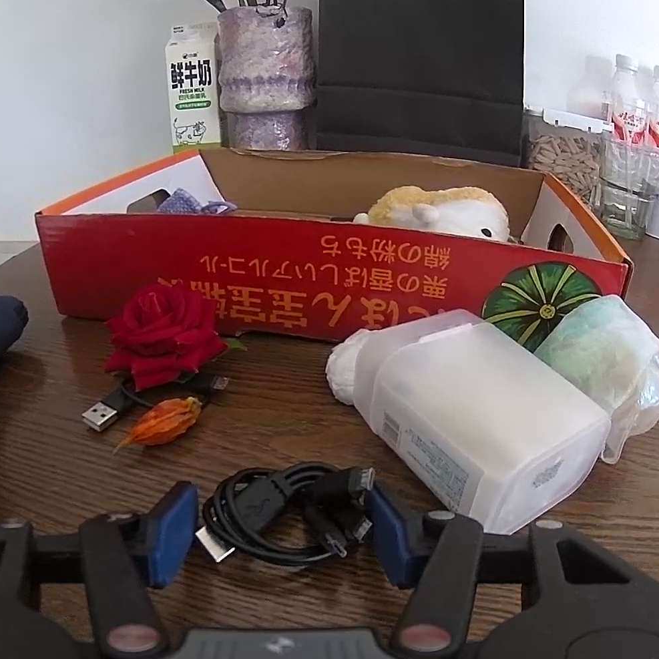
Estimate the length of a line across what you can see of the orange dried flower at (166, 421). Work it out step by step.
Physical span ≈ 3.6 cm
Edges: (128, 447), (198, 400)
Apparent span = √((198 − 128)² + (447 − 400)²) = 84 px
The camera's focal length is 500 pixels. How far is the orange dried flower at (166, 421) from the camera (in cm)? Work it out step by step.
Distance from the camera = focal length × physical span ÷ apparent span = 500 × 3.6 ÷ 84 = 21.4 cm
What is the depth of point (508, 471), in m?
0.136
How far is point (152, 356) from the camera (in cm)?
22.7
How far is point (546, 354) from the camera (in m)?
0.180
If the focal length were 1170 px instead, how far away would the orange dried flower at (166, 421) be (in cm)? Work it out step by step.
Distance from the camera = focal length × physical span ÷ apparent span = 1170 × 3.6 ÷ 84 = 50.1 cm
